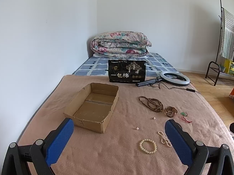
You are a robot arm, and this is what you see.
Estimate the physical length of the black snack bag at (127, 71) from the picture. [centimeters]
24.0 centimeters
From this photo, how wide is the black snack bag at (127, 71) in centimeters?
15.1 centimeters
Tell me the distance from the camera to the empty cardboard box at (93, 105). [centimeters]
50.8 centimeters
